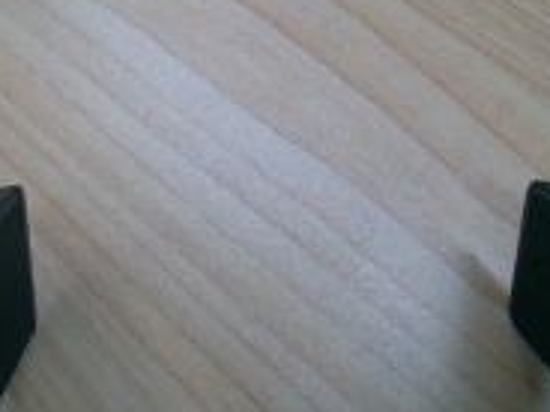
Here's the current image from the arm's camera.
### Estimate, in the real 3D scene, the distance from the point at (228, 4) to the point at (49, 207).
Straight line: 5.6 cm.

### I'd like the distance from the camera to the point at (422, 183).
The point at (422, 183) sits about 11.7 cm away.

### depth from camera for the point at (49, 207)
Close to 10.8 cm.

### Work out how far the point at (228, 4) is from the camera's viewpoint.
Estimated at 13.2 cm.

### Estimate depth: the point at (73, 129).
11.6 cm or so.

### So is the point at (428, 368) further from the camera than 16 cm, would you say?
No

